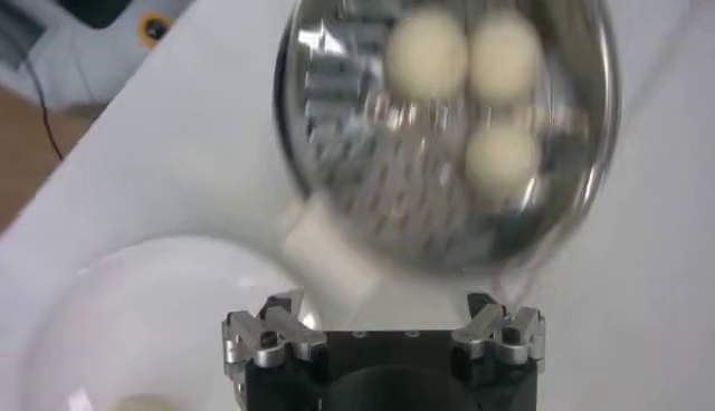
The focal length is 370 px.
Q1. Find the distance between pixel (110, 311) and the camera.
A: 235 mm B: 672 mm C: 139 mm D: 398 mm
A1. D

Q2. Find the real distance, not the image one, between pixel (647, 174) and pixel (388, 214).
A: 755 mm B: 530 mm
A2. B

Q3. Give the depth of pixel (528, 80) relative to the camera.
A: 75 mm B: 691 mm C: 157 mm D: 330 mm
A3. D

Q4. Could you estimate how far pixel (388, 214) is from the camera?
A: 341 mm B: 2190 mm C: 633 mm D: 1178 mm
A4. A

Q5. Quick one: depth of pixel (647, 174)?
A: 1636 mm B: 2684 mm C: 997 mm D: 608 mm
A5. D

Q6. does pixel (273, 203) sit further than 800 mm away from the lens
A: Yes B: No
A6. B

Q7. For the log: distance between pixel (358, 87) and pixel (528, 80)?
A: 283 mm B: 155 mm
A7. B

